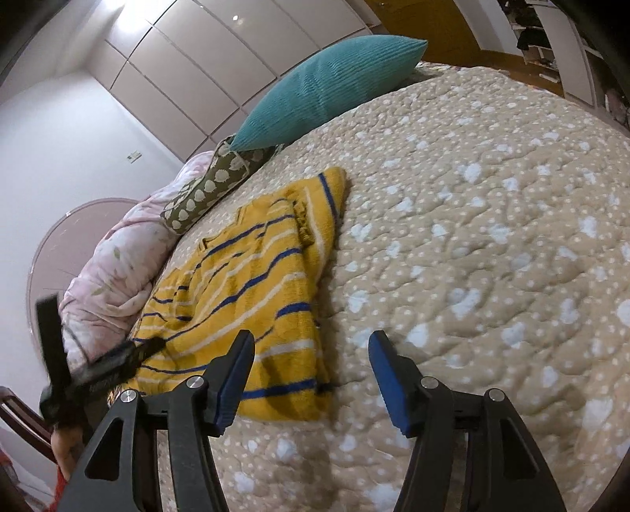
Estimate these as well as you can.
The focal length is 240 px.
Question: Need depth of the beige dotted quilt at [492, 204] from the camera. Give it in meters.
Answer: 0.11 m

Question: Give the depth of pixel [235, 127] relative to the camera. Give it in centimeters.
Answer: 184 cm

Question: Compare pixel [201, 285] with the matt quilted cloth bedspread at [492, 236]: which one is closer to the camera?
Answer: the matt quilted cloth bedspread at [492, 236]

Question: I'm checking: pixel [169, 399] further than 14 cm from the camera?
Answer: nope

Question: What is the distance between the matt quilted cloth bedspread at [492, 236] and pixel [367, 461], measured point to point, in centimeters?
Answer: 13 cm

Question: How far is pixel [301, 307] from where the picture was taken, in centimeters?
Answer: 13 cm

